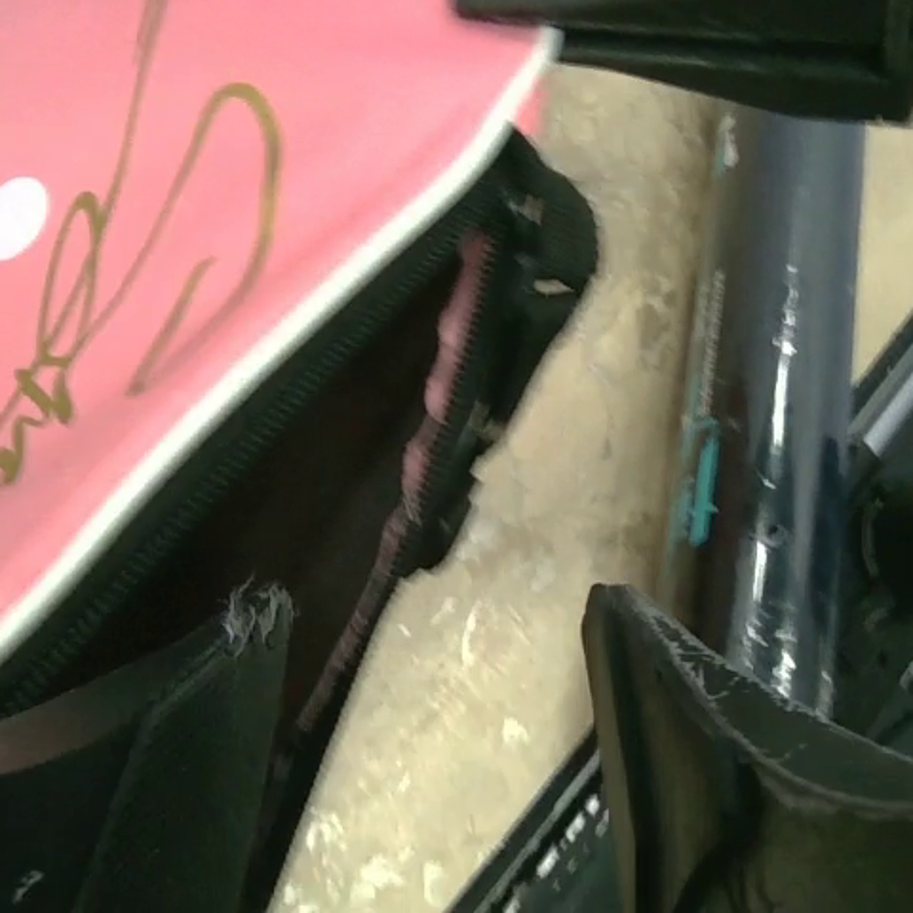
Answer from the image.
Tell me whether the bag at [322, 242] is left or right of the end effector. Answer in JSON.
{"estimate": "left"}
Along the approach direction, how far is the bag past the fingertips? In inches, please. Answer in JSON.
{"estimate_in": 1.3}
